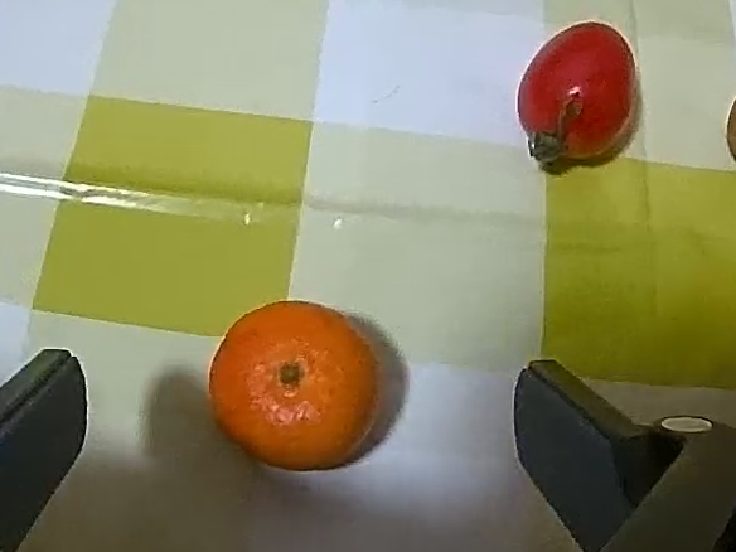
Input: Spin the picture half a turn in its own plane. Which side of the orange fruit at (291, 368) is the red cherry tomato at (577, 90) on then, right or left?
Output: left
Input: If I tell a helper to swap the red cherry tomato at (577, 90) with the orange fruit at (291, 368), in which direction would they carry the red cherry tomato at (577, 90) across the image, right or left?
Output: left
